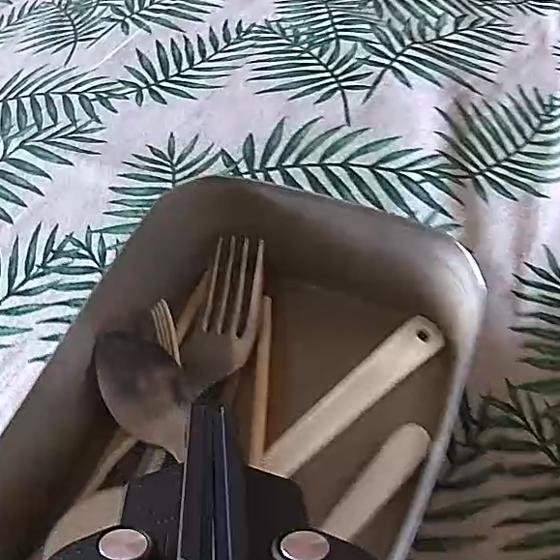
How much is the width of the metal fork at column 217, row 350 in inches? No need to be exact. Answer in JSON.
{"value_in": 1}
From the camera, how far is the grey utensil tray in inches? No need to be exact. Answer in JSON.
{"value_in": 9}
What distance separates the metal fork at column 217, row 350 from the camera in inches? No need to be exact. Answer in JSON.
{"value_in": 9}
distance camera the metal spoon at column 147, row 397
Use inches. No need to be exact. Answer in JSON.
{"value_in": 8}
